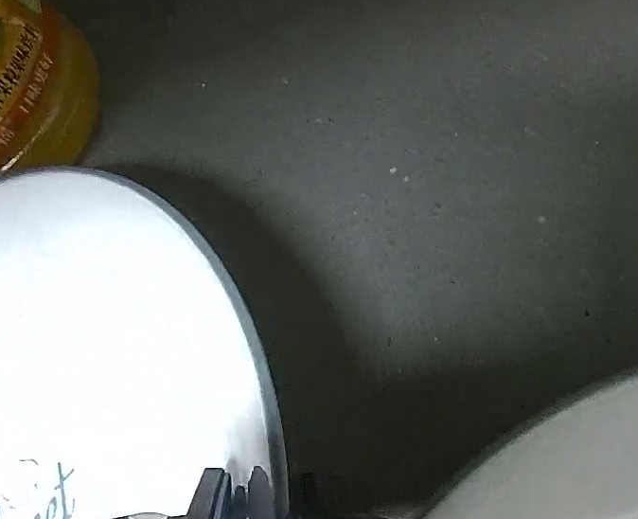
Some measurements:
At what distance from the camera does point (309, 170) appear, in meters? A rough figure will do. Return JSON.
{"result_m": 0.18}
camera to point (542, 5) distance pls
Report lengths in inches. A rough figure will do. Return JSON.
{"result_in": 7}
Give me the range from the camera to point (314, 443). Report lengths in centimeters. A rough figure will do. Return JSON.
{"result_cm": 16}
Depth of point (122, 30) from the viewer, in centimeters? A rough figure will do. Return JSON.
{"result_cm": 22}
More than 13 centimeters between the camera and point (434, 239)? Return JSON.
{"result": true}
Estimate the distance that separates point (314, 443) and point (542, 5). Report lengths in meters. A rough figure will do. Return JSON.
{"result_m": 0.12}
